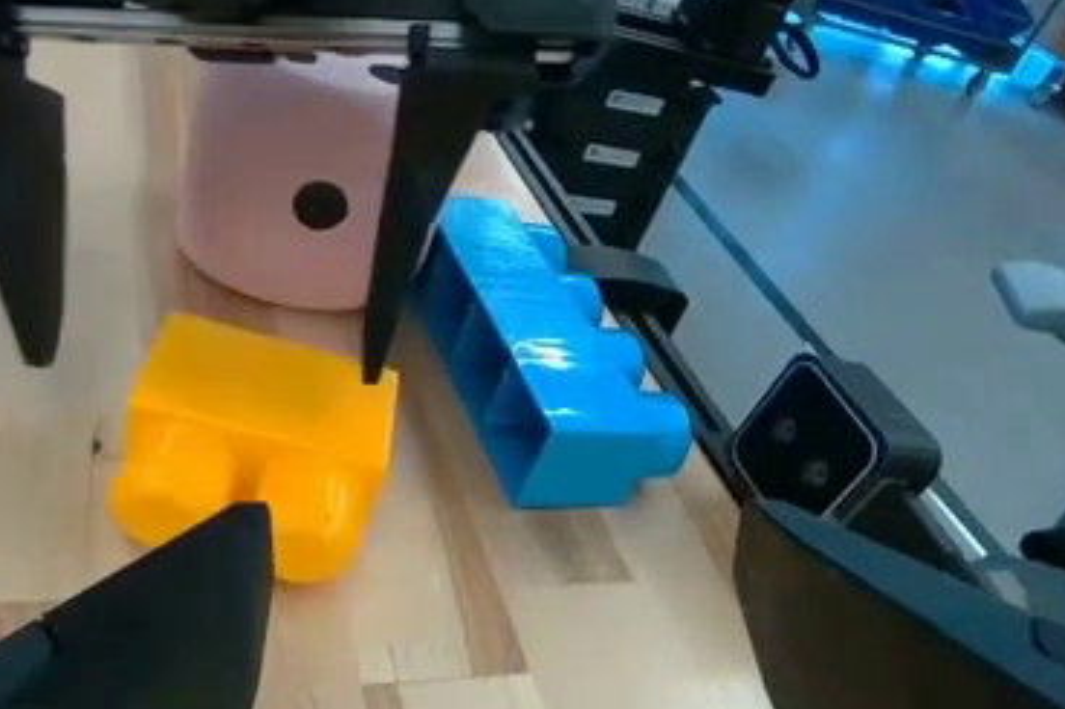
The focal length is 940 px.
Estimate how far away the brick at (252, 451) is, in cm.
22.2
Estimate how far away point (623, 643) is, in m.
0.247
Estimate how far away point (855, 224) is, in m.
2.976
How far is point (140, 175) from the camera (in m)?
0.354
